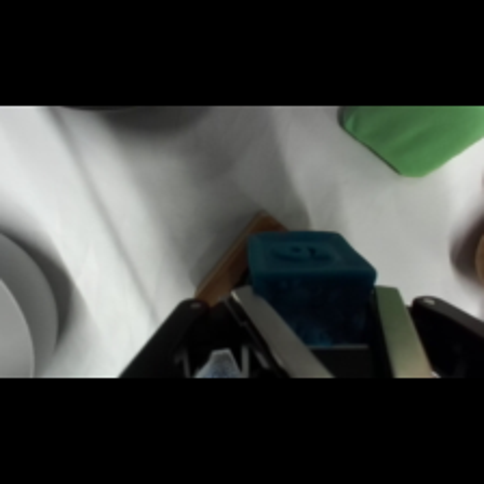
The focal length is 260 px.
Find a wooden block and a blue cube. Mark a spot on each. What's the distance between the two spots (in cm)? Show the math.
Wooden block: pixel (234, 264), depth ≈ 18.4 cm
Blue cube: pixel (318, 284), depth ≈ 10.9 cm
Difference in the image plane ≈ 3.8 cm
Depth difference = 18.4 − 10.9 = 7.5 cm
Straight-line distance = √(difference in the image plane² + depth difference²) = √(3.8² + 7.5²) = 8.4 cm
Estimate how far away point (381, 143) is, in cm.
18.5
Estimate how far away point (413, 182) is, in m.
0.21
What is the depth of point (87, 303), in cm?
22.1
